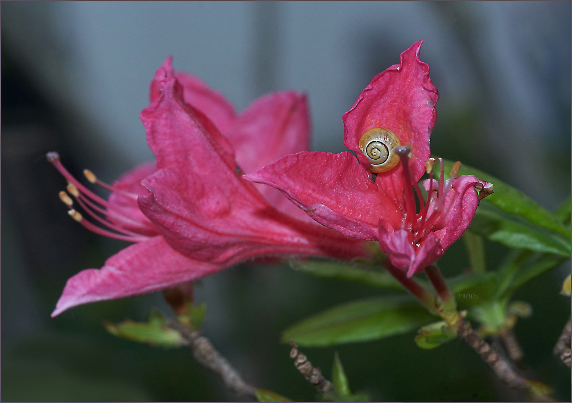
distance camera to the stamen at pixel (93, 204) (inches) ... 5
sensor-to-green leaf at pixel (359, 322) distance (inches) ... 5
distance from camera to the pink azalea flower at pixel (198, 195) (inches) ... 4
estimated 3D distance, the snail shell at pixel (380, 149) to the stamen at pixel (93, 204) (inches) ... 2
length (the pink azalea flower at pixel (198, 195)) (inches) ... 2
